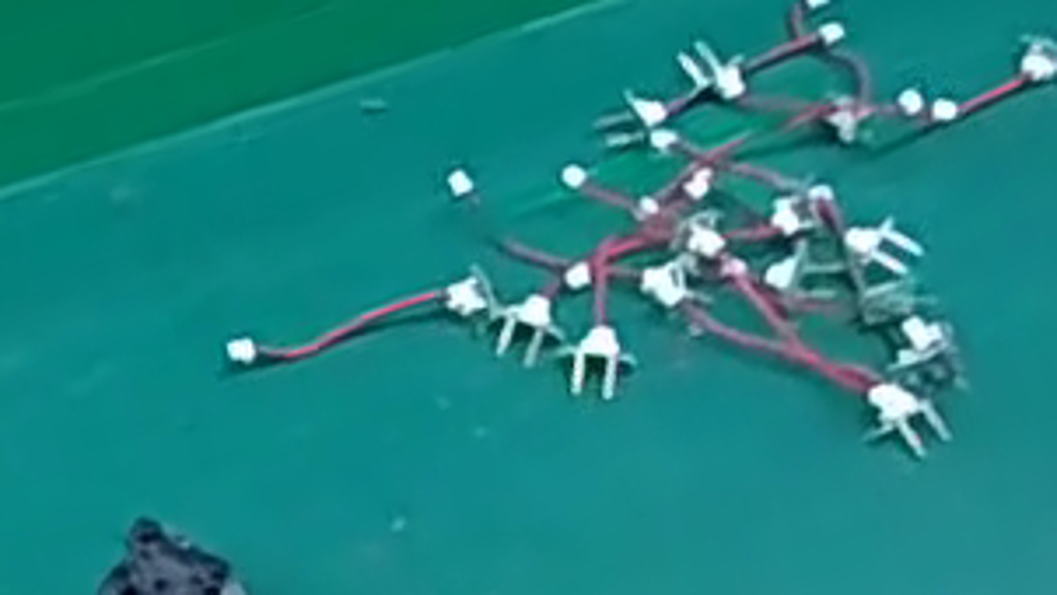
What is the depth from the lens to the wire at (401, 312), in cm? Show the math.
Edges: (224, 355), (494, 293)
Real size parallel to the image plane ≈ 6.1 cm
Size in the image = sqrt((494 - 224)^2 + (355 - 293)^2) = 277 px
Focal length ≈ 1970 px
Distance = focal length * real size / size in the image = 1970 * 6.1 / 277 = 43.4 cm
